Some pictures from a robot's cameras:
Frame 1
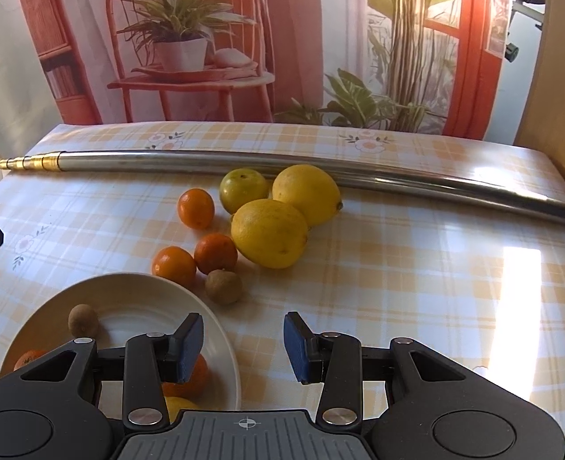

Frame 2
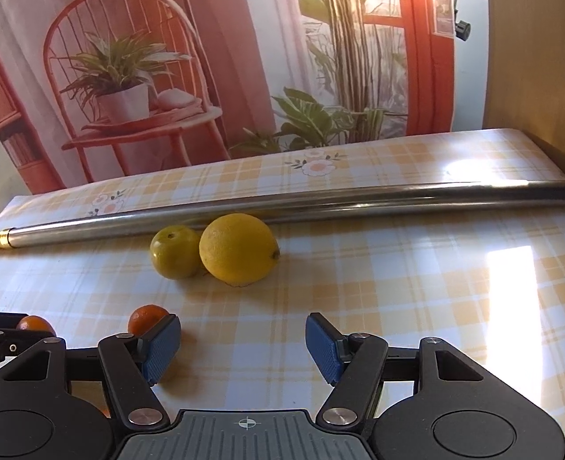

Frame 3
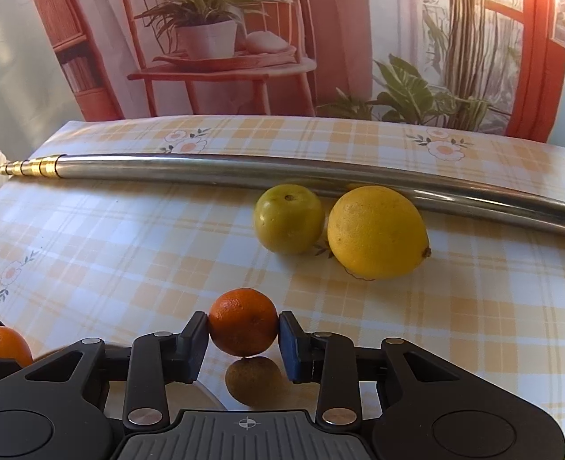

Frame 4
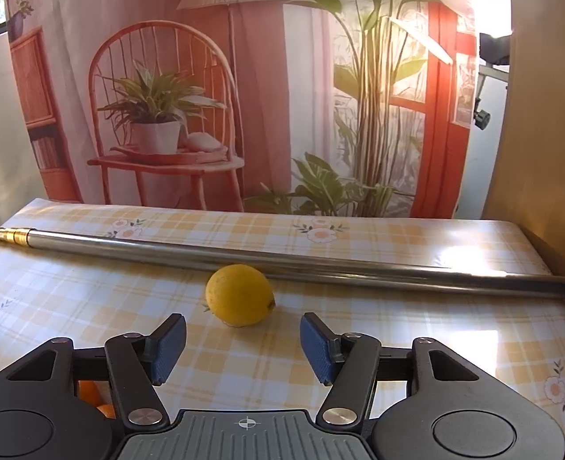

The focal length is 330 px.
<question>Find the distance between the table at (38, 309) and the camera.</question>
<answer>30 centimeters</answer>
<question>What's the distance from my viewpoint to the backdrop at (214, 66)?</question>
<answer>64 centimeters</answer>
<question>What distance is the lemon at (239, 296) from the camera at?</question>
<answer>28 centimeters</answer>
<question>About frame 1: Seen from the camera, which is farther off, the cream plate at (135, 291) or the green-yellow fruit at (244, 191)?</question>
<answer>The green-yellow fruit</answer>
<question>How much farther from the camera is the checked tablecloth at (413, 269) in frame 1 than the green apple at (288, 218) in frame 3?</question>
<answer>7 centimeters</answer>
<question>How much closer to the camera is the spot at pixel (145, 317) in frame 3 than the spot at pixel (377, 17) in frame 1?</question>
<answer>33 centimeters</answer>
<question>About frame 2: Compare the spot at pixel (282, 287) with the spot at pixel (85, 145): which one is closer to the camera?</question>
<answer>The spot at pixel (282, 287)</answer>
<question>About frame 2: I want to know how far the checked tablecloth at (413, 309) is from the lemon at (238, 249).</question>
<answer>14 centimeters</answer>
